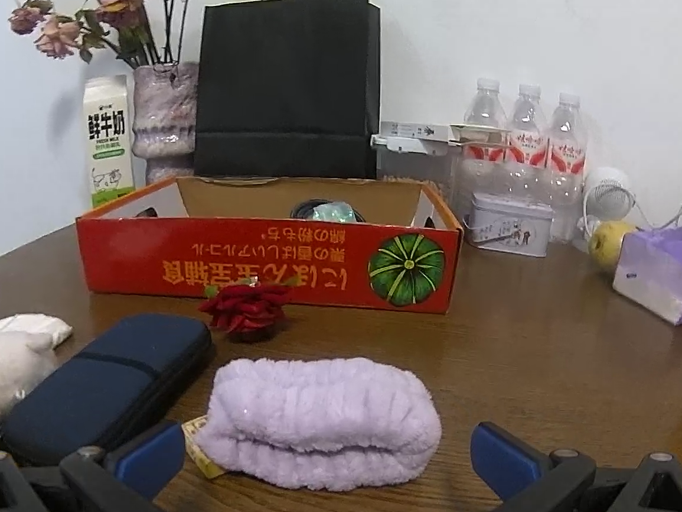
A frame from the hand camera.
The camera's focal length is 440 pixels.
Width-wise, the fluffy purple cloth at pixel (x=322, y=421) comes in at 5.8 cm.
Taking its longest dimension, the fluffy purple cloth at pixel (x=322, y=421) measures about 10.1 cm.
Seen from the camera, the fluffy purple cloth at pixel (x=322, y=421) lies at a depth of 17.0 cm.
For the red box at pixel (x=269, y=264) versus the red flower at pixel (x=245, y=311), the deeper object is the red box.
